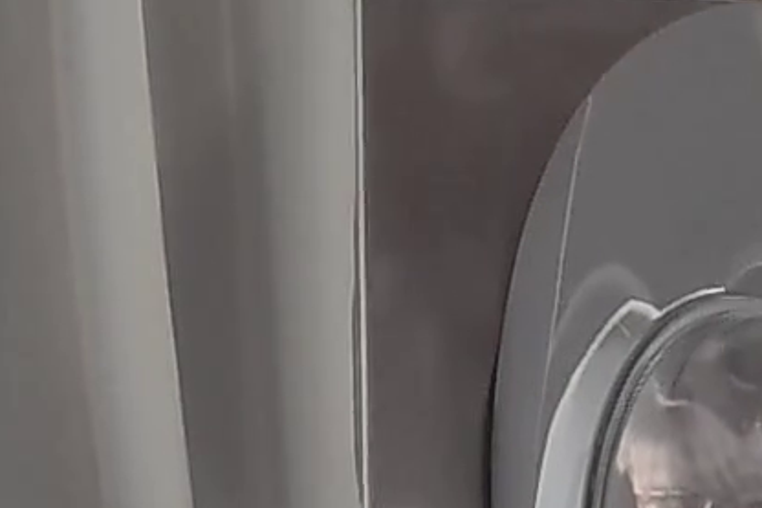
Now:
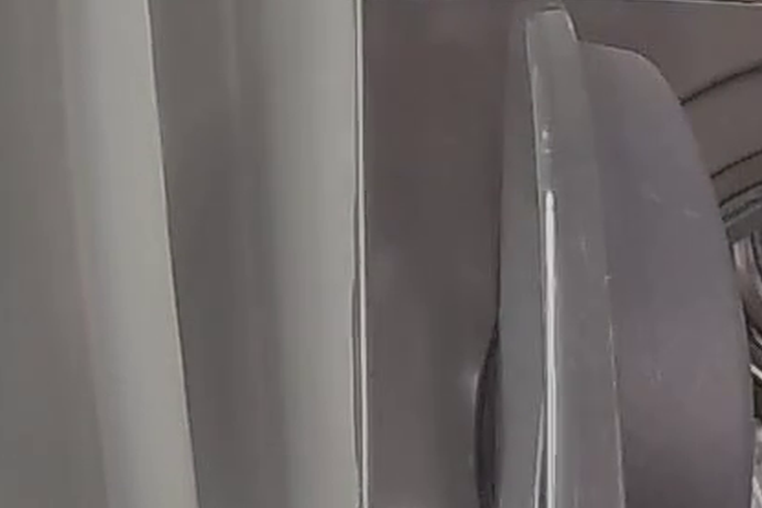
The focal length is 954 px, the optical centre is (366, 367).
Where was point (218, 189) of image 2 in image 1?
[216, 192]
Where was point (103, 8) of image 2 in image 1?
[96, 6]
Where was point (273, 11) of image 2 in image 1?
[272, 9]
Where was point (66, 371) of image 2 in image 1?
[61, 378]
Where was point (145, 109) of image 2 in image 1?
[140, 110]
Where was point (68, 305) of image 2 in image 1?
[62, 311]
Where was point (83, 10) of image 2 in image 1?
[76, 8]
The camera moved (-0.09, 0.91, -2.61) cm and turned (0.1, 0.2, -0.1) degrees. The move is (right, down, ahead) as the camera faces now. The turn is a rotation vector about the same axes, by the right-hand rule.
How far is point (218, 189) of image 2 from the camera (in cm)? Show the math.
Same point in image 1: (216, 192)
Lens distortion: small
With the camera's turn undone = (216, 192) rotated by (-0.1, -0.2, 0.1) degrees = (213, 193)
Disparity in x = 213 − 218 = -5 px, too small to triangulate
Depth ≈ 94.1 cm
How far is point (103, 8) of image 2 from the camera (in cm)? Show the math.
Same point in image 1: (96, 6)
Lens distortion: too large to triangulate
Depth ≈ 86.3 cm
